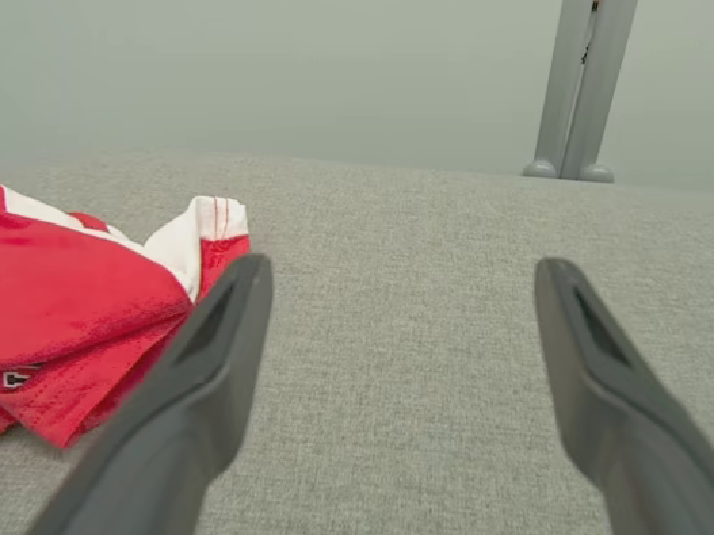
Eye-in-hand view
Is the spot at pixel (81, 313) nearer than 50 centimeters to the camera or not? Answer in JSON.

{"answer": true}

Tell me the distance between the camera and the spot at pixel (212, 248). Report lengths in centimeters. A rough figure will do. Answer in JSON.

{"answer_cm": 31}

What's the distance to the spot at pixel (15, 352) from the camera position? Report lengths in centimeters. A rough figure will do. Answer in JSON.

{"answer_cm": 23}

